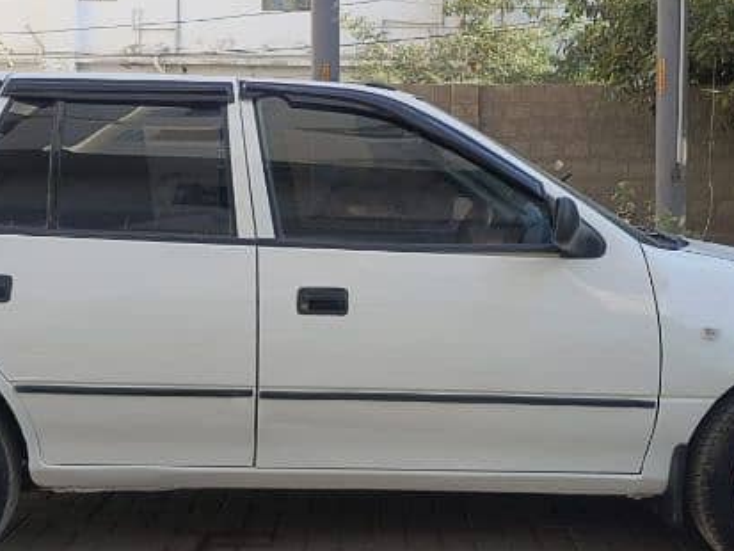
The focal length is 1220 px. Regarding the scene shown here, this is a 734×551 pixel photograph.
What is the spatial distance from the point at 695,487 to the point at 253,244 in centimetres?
176

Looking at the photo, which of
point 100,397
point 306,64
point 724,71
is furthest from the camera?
point 306,64

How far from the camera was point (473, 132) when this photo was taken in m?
4.49

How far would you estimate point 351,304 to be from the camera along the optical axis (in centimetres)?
418

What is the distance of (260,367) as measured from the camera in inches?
165

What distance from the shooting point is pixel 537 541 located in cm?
490

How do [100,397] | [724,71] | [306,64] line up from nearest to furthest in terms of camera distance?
1. [100,397]
2. [724,71]
3. [306,64]

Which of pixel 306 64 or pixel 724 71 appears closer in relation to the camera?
pixel 724 71

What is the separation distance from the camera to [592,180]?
12.8 metres

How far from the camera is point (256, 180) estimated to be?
4.32m

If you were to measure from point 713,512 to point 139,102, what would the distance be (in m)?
2.52

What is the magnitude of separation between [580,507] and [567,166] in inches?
303

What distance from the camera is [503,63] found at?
2381 centimetres

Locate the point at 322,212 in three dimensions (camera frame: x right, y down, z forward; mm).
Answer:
(-158, -225, 4325)

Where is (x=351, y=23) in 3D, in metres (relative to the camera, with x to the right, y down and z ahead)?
(-0.33, -5.15, 24.73)

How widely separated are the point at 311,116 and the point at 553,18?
20703mm

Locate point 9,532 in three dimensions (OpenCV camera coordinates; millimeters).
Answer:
(-1430, 1024, 4938)

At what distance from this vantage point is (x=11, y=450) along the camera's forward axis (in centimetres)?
428

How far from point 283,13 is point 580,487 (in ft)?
71.9

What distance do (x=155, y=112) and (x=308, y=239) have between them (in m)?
0.76

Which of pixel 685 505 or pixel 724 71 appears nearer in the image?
pixel 685 505

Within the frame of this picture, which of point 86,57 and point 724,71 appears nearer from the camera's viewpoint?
point 724,71

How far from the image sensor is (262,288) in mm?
4182
